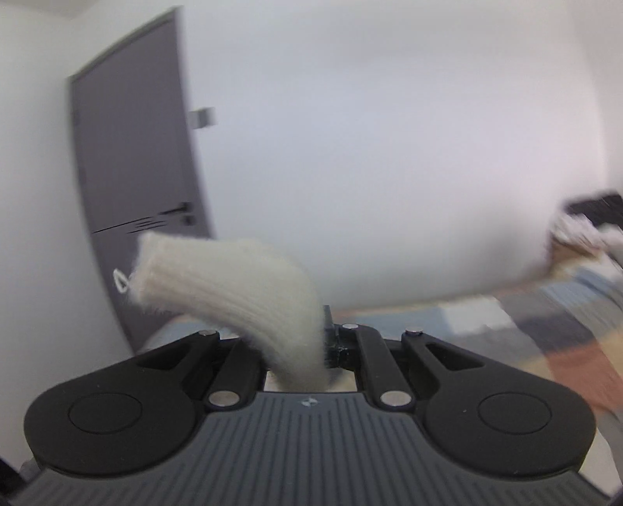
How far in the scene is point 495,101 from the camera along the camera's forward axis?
1.026 m

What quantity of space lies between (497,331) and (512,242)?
2.565 feet

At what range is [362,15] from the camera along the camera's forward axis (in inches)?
39.70

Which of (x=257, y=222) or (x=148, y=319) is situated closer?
(x=257, y=222)

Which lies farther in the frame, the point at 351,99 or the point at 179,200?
the point at 179,200

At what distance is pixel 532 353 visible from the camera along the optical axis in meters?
0.497

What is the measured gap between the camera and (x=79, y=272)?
1.434 m

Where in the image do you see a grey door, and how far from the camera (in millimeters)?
(136, 155), 1359 millimeters

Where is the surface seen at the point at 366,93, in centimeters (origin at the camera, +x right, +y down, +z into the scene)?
(23.5, -64.8, 112.2)

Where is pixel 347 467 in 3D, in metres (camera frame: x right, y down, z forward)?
(0.007, 0.039, 0.041)

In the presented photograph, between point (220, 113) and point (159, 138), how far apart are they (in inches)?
14.94

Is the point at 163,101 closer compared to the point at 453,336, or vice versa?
the point at 453,336

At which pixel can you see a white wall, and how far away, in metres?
[389, 155], 1.181 metres

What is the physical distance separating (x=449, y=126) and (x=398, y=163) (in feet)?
0.963

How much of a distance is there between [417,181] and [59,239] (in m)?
2.003

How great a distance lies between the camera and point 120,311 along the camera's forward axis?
1.668 meters

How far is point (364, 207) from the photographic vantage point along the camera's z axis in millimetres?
1256

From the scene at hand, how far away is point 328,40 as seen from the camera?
1072 mm

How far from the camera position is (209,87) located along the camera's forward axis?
1.208 meters
